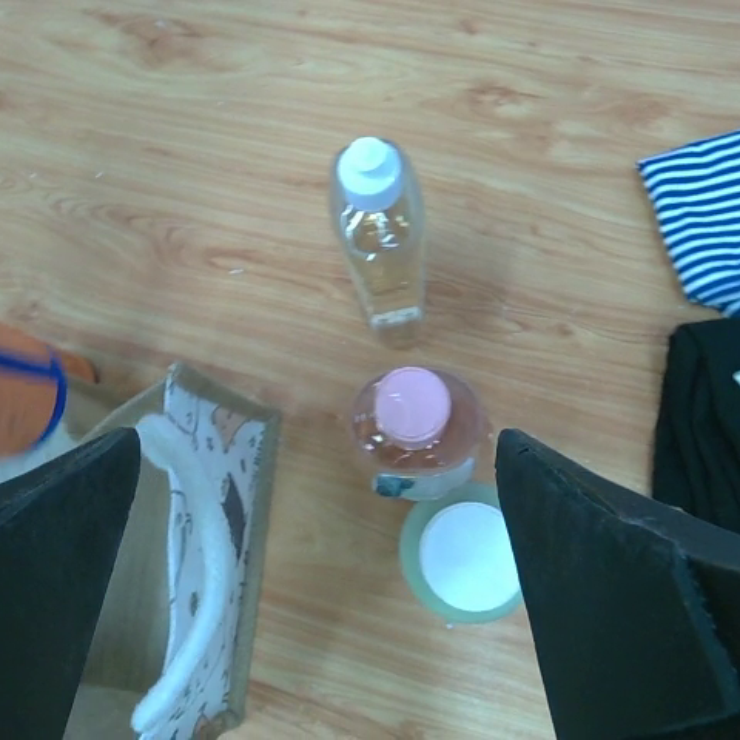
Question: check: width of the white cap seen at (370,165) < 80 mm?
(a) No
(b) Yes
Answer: (b)

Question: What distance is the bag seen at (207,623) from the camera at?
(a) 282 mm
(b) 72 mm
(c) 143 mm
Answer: (a)

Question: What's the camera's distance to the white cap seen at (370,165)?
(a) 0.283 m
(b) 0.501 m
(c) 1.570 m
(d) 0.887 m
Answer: (a)

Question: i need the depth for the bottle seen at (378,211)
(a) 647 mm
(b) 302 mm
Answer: (b)

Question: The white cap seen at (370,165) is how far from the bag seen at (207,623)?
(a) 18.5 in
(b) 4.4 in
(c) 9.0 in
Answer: (c)

